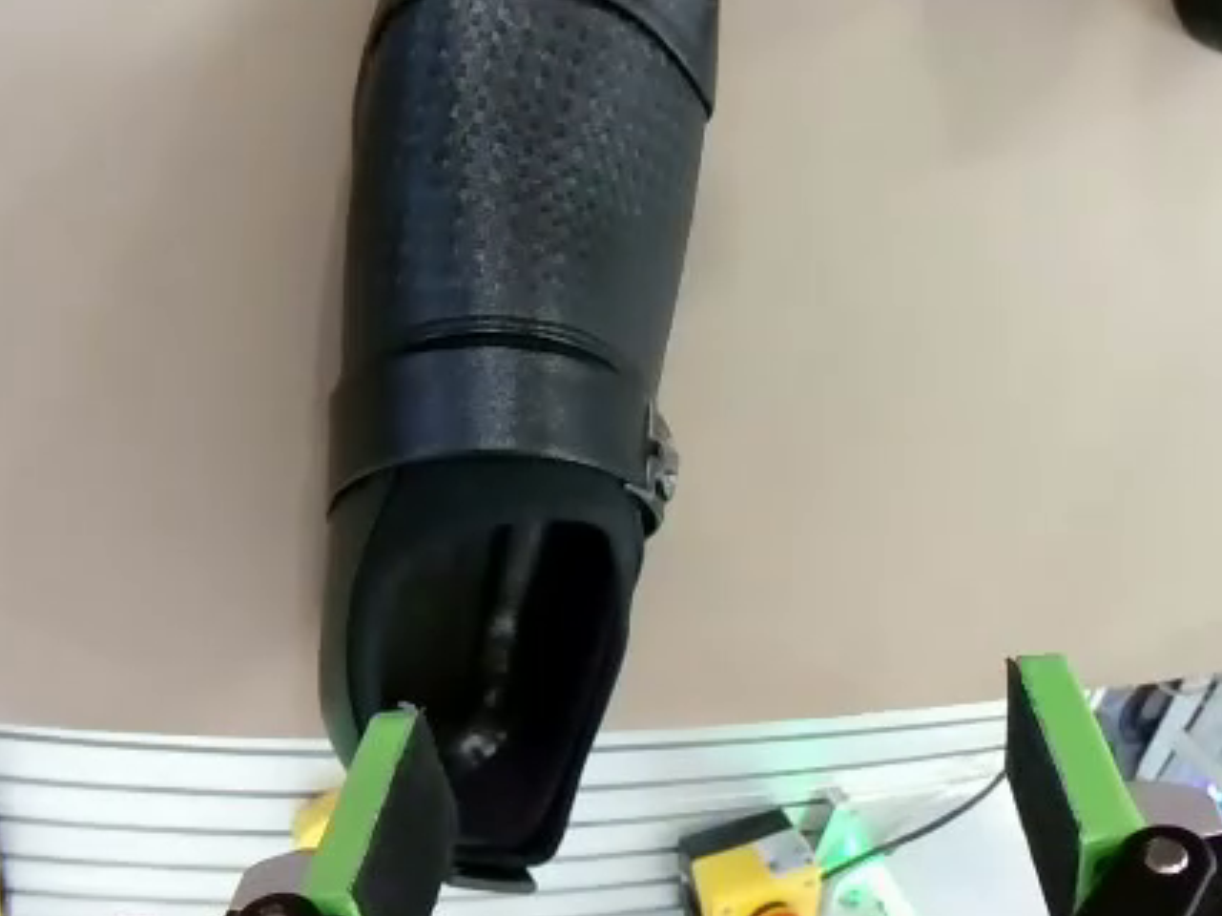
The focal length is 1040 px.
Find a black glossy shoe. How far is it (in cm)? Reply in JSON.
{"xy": [533, 110], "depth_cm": 21.5}
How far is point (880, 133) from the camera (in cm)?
32.9
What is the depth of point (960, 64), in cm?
33.1
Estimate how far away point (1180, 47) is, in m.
0.38
